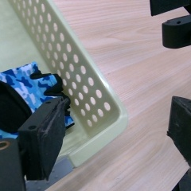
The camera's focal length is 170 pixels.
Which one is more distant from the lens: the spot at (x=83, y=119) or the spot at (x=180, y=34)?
spot at (x=83, y=119)

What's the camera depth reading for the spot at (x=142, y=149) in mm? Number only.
240

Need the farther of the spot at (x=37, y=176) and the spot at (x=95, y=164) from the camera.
spot at (x=95, y=164)

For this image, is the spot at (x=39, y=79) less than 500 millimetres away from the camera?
Yes

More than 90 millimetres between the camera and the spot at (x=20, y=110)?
Yes

